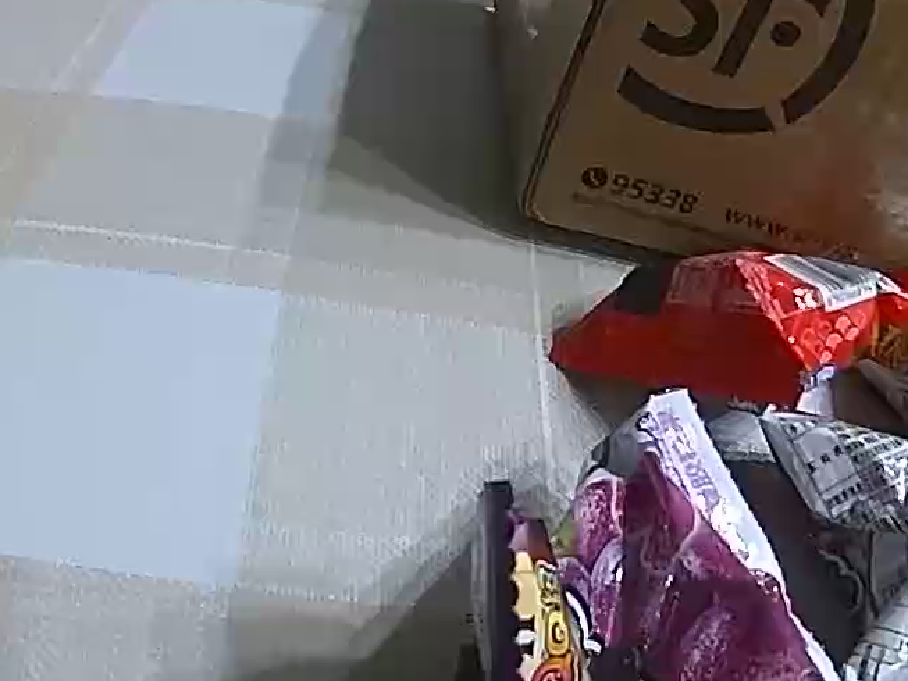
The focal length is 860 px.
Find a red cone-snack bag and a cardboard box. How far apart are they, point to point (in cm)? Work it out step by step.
Red cone-snack bag: pixel (729, 323), depth ≈ 17.8 cm
Cardboard box: pixel (746, 47), depth ≈ 18.0 cm
Gap across the image ≈ 6.7 cm
Depth gap = 18.0 - 17.8 = 0.2 cm
Straight-line distance = √(gap across the image² + depth gap²) = √(6.7² + 0.2²) = 6.7 cm
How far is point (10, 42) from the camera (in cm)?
21.4
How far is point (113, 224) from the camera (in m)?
0.184
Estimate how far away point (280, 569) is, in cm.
15.0
